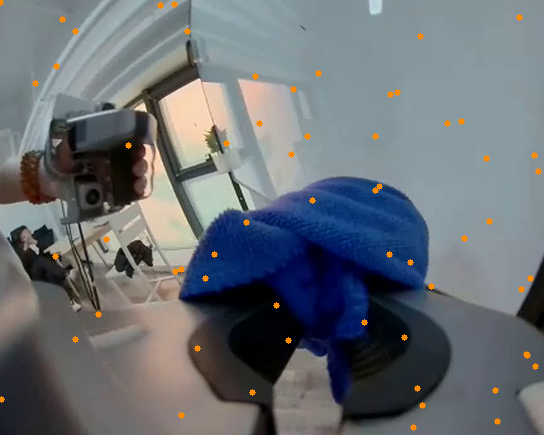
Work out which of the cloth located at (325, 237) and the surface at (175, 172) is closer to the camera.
The cloth located at (325, 237)
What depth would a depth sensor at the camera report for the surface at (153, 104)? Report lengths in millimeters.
Around 1615 mm
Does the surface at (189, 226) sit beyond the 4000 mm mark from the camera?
No
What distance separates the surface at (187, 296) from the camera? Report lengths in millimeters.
Around 85 mm
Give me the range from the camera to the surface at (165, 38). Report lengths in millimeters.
Around 1014 mm
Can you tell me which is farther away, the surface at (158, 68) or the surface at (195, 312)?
The surface at (158, 68)
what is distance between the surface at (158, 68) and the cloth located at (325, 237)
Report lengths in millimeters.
Around 1937 mm
